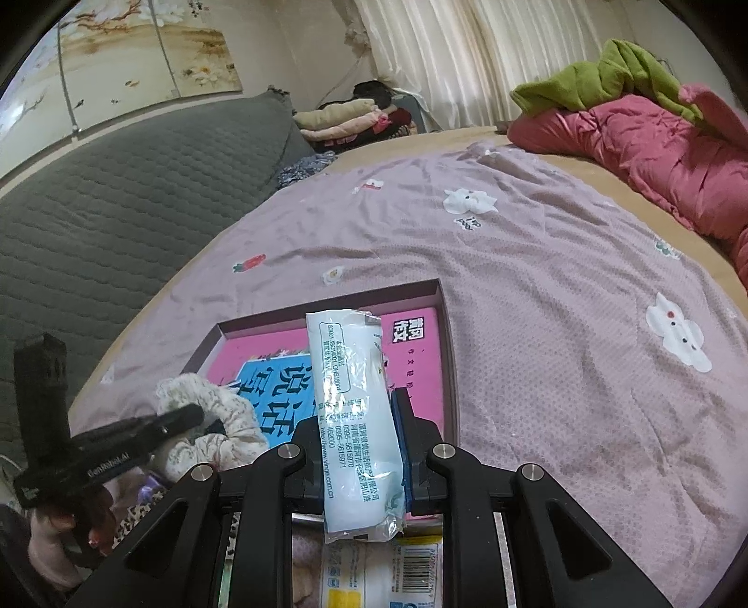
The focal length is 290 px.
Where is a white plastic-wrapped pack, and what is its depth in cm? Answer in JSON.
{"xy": [364, 495], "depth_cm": 6.8}
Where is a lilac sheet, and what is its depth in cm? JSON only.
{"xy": [578, 374], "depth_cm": 17.5}
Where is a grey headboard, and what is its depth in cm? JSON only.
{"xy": [133, 228], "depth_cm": 57.8}
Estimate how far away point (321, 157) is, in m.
1.309
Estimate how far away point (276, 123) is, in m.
1.244
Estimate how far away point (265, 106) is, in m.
1.192
